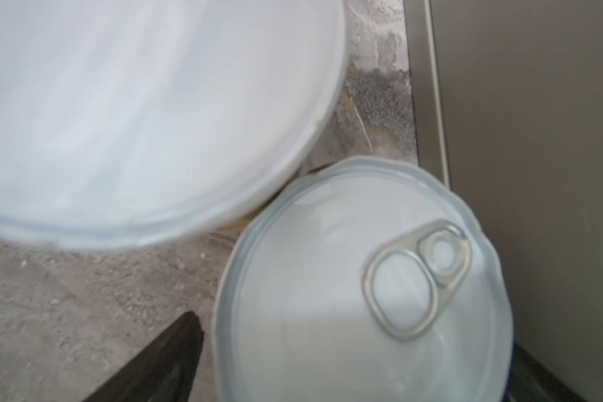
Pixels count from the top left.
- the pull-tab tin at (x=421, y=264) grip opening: 31 millimetres
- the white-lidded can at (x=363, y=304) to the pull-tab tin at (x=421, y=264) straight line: 18 millimetres
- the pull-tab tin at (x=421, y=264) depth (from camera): 69 millimetres
